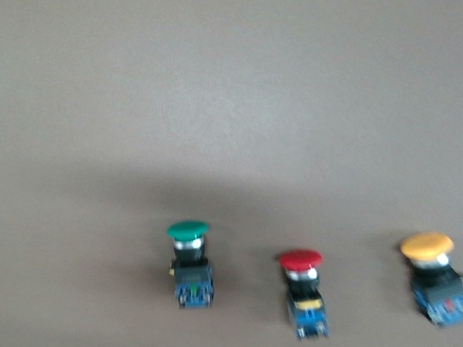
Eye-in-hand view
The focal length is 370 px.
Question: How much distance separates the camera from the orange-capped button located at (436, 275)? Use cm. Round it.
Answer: It's about 33 centimeters away.

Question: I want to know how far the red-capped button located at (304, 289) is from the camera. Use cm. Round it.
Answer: I'd say 34 centimeters.

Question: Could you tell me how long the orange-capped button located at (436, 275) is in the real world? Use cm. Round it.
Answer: It measures roughly 9 centimeters.

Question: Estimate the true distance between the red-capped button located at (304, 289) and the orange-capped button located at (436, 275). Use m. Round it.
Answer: ~0.12 meters

